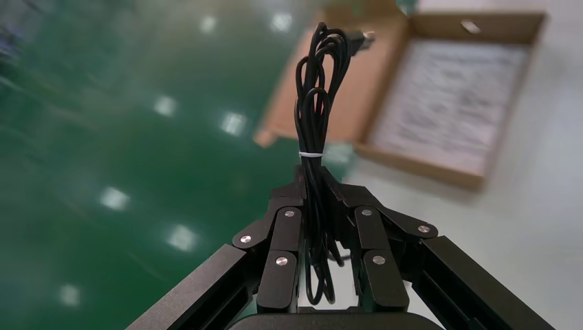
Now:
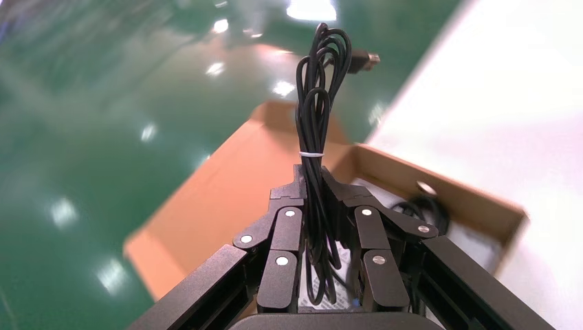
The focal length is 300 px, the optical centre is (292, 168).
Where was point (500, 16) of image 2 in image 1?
out of view
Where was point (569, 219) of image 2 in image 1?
out of view
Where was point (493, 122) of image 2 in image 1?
out of view
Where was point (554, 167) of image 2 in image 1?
out of view
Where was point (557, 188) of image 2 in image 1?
out of view
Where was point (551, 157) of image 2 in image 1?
out of view
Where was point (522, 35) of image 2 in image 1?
out of view
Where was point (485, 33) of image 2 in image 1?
out of view
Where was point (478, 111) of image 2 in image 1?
out of view
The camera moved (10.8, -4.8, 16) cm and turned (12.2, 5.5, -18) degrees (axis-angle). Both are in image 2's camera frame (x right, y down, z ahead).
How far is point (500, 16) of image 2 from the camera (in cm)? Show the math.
Same point in image 1: out of view, so can't triangulate
Estimated depth ≈ 50.0 cm
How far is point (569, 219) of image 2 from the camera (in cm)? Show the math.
Same point in image 1: out of view, so can't triangulate
Estimated depth ≈ 29.1 cm
